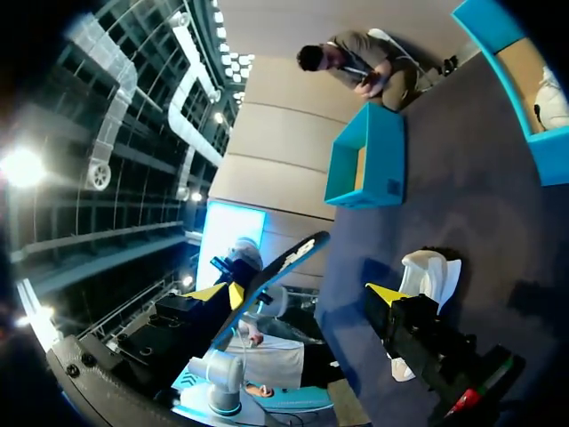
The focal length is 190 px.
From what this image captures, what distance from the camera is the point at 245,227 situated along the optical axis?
1922 mm

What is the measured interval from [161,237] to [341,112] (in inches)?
237.09

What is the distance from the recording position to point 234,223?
6.231 feet

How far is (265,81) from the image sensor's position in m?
2.057

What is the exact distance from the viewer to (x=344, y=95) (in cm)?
216.3

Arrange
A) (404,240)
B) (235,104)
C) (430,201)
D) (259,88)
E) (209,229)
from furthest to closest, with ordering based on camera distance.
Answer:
(235,104), (259,88), (209,229), (404,240), (430,201)

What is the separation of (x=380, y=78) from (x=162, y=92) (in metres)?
5.129

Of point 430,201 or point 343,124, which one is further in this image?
point 343,124

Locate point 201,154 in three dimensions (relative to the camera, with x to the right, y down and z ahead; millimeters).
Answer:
(-3253, -2185, 5494)

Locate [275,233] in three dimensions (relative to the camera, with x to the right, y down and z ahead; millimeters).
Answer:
(-248, 165, 2085)

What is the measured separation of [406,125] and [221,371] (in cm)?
93.5

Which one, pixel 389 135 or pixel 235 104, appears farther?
pixel 235 104

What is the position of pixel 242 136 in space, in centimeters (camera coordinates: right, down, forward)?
(-71.7, -107.0, 220.1)

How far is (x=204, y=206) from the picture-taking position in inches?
252.81

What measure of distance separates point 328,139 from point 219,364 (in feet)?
8.356

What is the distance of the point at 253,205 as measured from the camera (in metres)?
2.043

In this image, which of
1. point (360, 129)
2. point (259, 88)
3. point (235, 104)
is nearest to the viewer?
point (360, 129)

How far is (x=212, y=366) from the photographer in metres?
0.377

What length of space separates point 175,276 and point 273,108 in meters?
6.533

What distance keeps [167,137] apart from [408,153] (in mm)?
6044

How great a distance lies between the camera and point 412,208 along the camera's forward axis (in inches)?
16.99

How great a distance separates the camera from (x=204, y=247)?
1816mm

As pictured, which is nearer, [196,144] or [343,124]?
[343,124]
